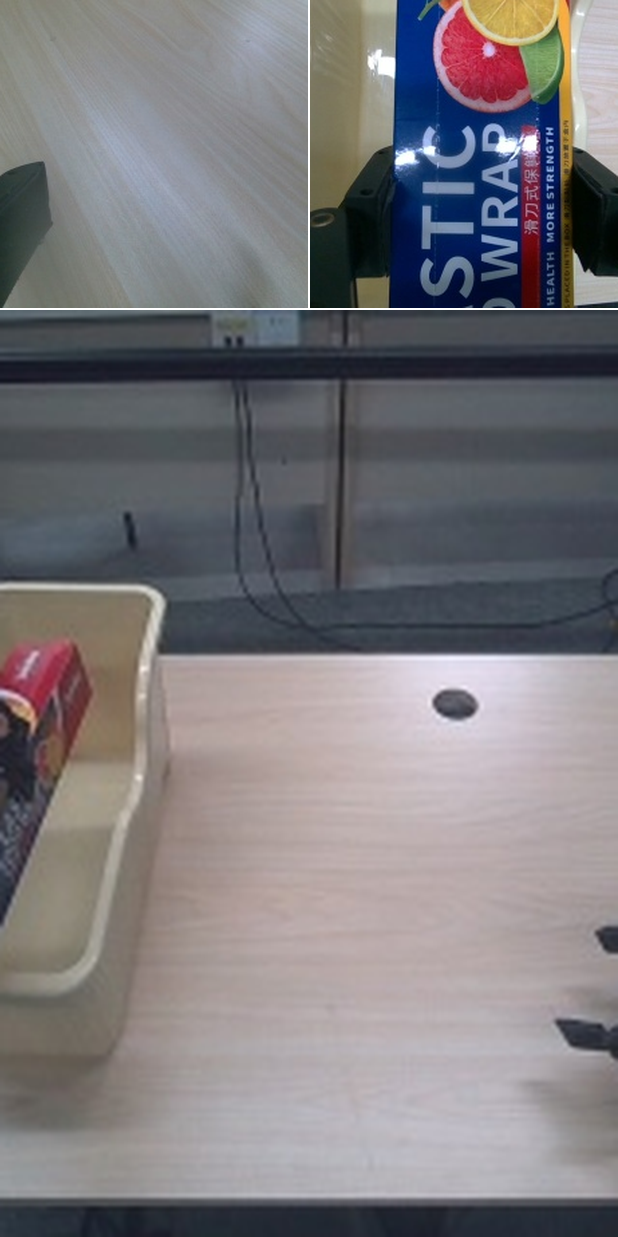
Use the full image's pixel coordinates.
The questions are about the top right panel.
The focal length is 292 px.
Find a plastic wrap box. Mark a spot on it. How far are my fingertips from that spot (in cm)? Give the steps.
Where the fingertips would meet: pixel (474, 166), depth ≈ 11.4 cm
Plastic wrap box: pixel (480, 161), depth ≈ 8.3 cm
Forward = object depth − fingertip depth = 8.3 − 11.4 = -3.1 cm
Right of the fingertips ≈ -0.1 cm
Down from the fingertips ≈ -0.4 cm
Straight-line distance = √(forward² + right² + down²) = √((-3.1)² + (-0.1)² + (-0.4)²) = 3.1 cm
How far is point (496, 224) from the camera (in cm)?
8.2
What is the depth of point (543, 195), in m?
0.083
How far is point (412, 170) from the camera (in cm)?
8.3
